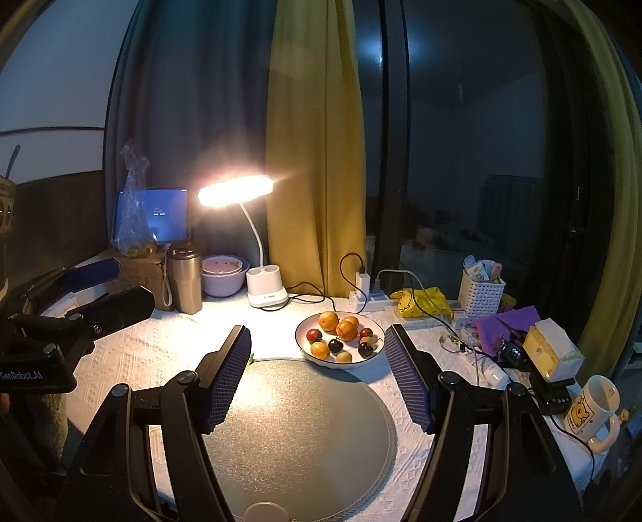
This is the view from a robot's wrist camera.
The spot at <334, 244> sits 64 centimeters from the camera.
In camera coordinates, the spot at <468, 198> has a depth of 64 centimeters.
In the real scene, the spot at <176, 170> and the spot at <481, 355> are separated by 89 centimeters, point to point.
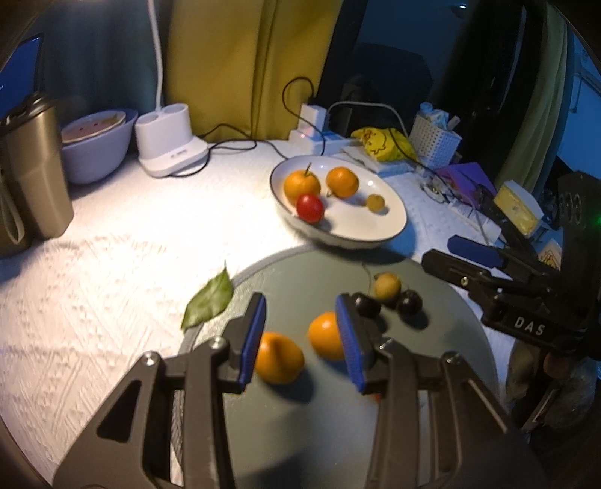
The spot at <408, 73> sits 49 centimeters from the camera.
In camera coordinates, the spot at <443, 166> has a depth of 43 centimeters.
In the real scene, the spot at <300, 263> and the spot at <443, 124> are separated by 49 centimeters, point to point.
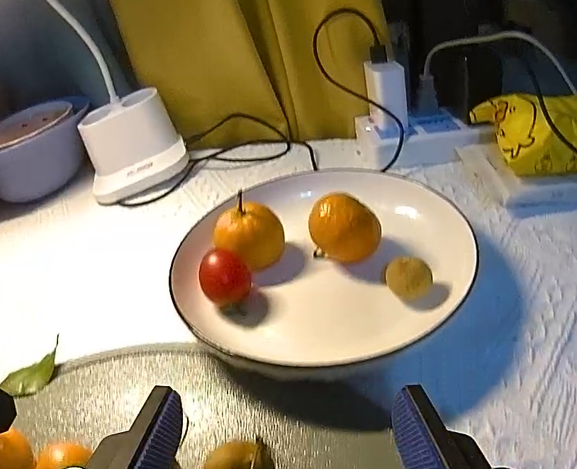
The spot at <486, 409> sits 18 centimeters from the camera.
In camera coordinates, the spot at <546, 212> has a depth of 29 centimeters.
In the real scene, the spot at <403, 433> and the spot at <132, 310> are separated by 21 centimeters, point to point.
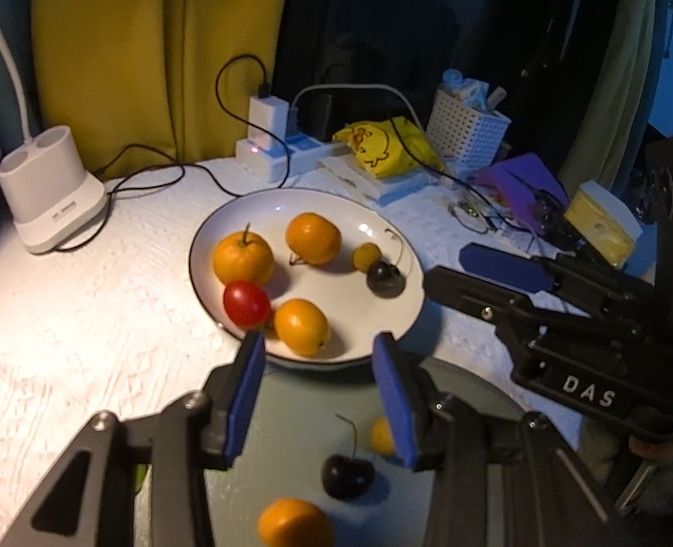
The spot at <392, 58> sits 49 centimeters from the camera.
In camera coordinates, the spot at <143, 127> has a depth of 28 centimeters.
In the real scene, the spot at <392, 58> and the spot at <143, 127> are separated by 46 centimeters, point to point.
